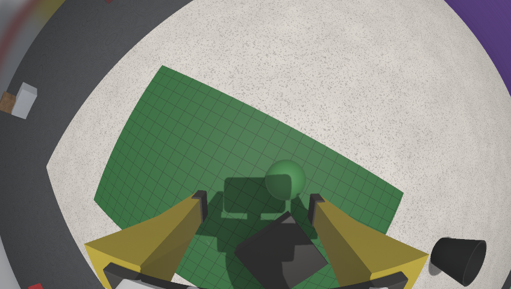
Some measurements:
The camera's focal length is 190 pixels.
Measure the sideways offset of the ball seen at <285, 179> from the jaws.
=> 0.025 metres right
How do I reposition the tool tip sideways and up or down so it's aimed at the surface at <265, 141>?
=> 0.007 metres right; 0.036 metres up
distance left right from fingers to the box seen at <280, 254>?
=> 0.023 metres right
Quick sanity check: is the surface at <170, 139> closer than 0.3 metres to the end effector tips? Answer yes or no.
=> yes
how far left right up down to get on the surface at <106, 158>
=> 0.234 metres left; 0.011 metres up
Can you tell how far the ball seen at <285, 179> is from the camera?
=> approx. 0.176 metres
